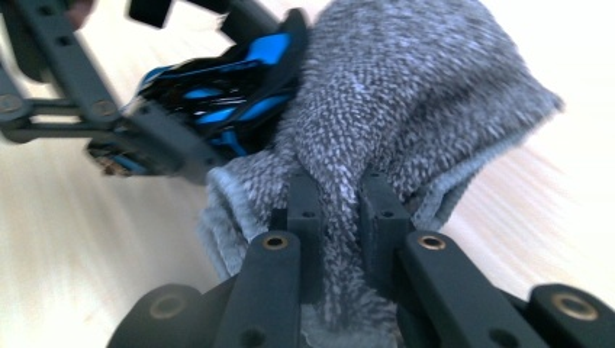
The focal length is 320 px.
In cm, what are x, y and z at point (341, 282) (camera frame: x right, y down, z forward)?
(0.9, 2.9, 8.4)

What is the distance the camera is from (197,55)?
0.291 m

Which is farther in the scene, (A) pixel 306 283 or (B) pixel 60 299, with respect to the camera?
(B) pixel 60 299

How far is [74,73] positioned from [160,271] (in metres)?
0.133

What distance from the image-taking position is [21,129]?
0.095m

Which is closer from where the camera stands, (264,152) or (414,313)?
(414,313)

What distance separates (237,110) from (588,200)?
0.216m

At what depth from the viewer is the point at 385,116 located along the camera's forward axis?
9.2cm

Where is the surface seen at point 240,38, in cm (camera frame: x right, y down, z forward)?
(-3.2, -6.6, 15.3)

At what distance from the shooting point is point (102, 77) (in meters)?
0.103

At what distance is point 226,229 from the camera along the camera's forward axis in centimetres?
9.4

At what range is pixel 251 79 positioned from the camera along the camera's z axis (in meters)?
0.136

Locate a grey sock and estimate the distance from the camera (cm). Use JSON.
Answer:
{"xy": [406, 109], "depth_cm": 9.3}

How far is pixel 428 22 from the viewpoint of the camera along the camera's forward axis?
4.28 inches

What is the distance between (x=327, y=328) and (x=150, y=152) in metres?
0.083

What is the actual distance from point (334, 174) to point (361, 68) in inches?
1.39

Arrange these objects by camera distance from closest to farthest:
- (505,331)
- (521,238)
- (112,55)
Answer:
(505,331)
(521,238)
(112,55)

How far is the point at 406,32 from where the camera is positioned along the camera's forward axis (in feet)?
0.344
